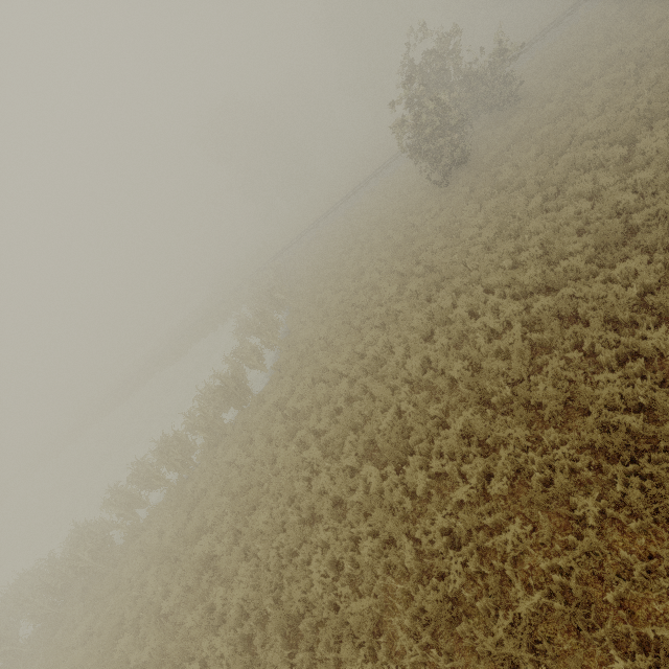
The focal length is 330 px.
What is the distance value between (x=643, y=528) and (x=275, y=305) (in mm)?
20920

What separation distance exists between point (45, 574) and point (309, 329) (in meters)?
17.5

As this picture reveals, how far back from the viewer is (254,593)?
827cm

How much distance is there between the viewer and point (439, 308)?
454 inches

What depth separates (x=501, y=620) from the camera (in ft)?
16.7

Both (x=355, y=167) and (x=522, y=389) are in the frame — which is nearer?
(x=522, y=389)

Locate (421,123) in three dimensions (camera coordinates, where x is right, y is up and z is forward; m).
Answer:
(4.25, 10.26, 16.30)

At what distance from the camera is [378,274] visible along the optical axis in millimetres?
16578

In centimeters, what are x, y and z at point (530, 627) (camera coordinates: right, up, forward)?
(306, -458, 523)

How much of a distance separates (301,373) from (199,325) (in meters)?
23.5

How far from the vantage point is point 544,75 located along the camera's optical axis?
2128cm

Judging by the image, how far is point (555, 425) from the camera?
7.00 metres

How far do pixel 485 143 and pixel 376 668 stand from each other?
22.7m

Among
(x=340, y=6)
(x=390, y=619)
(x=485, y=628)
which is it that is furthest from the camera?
(x=340, y=6)

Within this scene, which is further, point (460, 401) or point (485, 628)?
point (460, 401)

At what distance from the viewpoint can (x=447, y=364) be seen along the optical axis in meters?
9.66

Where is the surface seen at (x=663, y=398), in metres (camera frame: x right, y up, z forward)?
(5.54, -1.08, 5.63)

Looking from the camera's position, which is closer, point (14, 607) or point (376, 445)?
point (376, 445)

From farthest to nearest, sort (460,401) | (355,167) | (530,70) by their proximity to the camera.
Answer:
(355,167), (530,70), (460,401)

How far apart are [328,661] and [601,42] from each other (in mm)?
28920

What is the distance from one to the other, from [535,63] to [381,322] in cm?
2393

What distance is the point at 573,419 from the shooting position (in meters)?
6.86
